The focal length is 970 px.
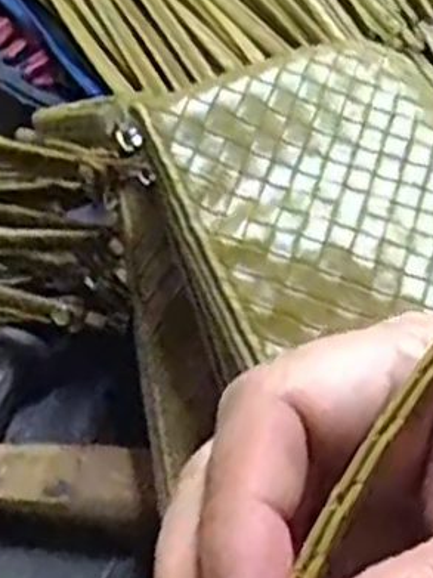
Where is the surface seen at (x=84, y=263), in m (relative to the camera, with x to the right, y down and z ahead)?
(-0.055, -0.011, 0.417)

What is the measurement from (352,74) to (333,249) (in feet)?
0.247

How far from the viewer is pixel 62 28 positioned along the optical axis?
572 mm

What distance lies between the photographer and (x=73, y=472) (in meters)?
0.400

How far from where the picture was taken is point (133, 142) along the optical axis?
33.7 centimetres

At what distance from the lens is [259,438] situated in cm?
16.0

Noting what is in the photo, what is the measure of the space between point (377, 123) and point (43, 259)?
0.161 metres

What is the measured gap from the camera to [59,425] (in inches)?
17.62

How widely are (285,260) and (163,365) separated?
0.073 metres

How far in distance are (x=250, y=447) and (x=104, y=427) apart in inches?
11.66

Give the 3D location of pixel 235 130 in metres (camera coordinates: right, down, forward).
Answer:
(0.006, -0.055, 0.333)

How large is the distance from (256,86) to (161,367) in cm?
10.8

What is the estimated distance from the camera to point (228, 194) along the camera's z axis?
0.327 m

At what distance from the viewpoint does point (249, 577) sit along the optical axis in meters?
0.153

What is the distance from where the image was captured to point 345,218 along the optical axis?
32.2cm

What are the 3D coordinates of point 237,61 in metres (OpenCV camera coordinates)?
(0.011, -0.124, 0.519)

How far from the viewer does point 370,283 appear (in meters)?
0.311

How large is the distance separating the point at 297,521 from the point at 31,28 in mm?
486
